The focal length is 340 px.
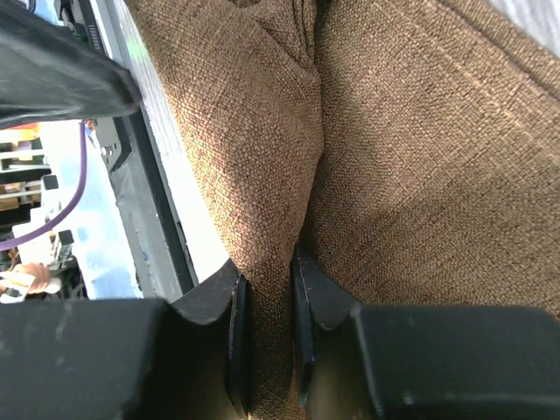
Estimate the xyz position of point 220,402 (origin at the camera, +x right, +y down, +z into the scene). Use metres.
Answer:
(-0.012, 0.039, 0.069)

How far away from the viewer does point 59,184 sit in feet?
2.19

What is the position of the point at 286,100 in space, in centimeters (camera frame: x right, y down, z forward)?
(0.2, -3.5, 10.8)

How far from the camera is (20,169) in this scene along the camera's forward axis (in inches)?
129.03

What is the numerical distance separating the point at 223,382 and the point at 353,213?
0.243 ft

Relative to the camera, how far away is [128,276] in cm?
39.6

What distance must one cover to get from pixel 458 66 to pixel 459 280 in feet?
0.19

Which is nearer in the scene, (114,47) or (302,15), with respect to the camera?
(302,15)

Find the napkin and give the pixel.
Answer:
(420, 131)

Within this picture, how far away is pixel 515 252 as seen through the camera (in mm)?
84

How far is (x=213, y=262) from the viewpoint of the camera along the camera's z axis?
0.22 meters

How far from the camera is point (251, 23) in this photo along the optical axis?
0.10 meters

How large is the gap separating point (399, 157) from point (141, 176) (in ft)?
0.81

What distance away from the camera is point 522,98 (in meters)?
0.08

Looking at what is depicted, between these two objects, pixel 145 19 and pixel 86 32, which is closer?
pixel 145 19

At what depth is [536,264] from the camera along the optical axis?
3.21 inches

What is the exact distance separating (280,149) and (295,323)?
55 mm
